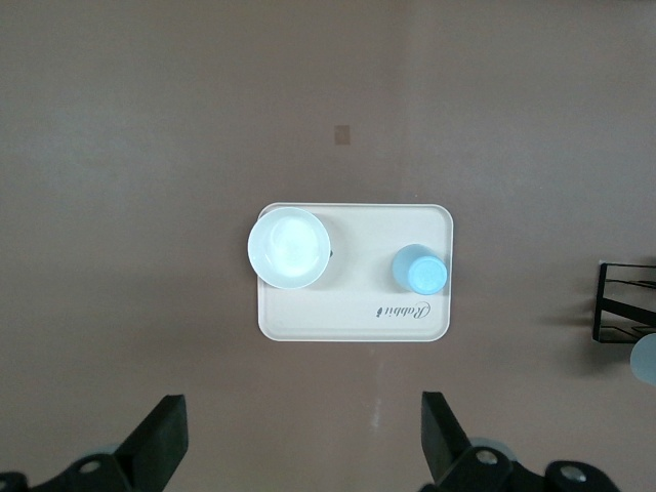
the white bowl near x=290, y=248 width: 12.2 cm
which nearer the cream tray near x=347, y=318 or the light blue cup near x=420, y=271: the light blue cup
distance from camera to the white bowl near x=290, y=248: 61.3 cm
